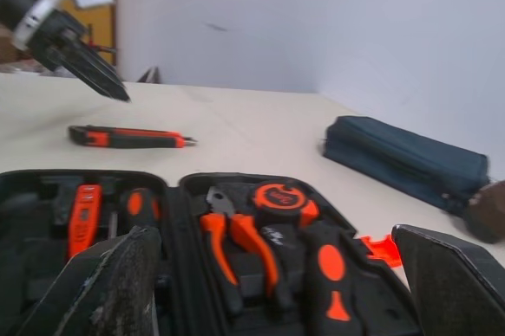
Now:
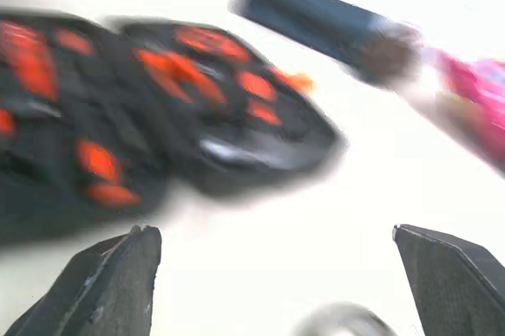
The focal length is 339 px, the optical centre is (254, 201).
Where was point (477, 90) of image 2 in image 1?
out of view
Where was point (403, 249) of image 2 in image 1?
on the gripper
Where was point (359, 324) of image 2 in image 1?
out of view
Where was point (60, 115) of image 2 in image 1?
hidden
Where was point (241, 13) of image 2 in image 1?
[328, 156]
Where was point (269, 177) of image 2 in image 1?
out of view
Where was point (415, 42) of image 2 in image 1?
out of view
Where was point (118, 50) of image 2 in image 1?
[176, 213]
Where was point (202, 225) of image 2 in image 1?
out of view
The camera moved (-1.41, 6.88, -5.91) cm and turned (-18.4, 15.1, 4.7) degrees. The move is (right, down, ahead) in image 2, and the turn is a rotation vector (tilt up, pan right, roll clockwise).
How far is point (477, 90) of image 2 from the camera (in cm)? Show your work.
Same point in image 1: out of view, so can't triangulate
Depth: about 38.8 cm
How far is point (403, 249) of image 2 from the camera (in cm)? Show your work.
Same point in image 1: it moves with the camera, so can't triangulate
Depth: about 9.7 cm
